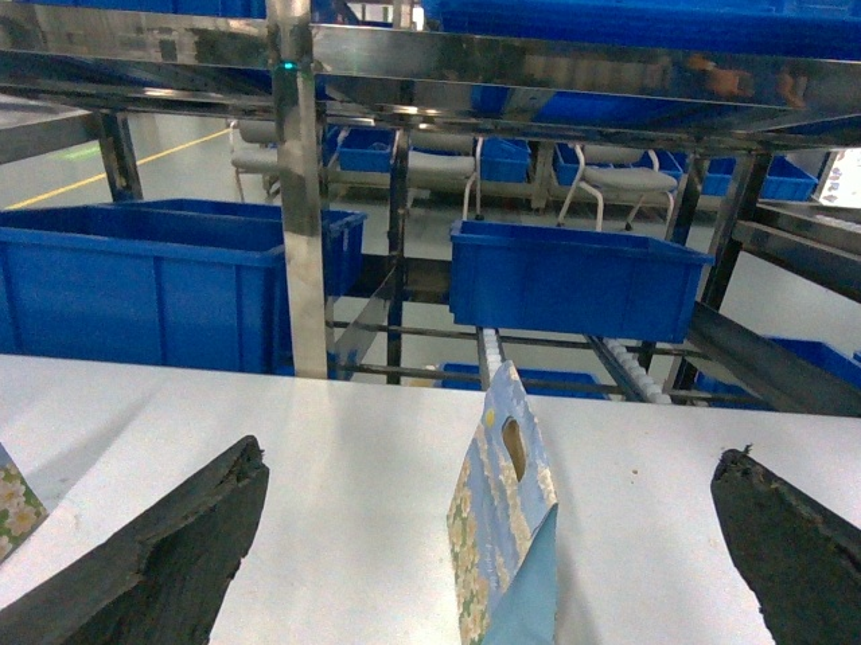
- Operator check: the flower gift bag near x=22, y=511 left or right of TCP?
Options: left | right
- left
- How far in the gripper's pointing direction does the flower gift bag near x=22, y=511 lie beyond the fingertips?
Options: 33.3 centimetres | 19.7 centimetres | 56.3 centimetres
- 19.7 centimetres
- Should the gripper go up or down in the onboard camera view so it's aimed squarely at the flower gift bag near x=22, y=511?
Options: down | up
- down
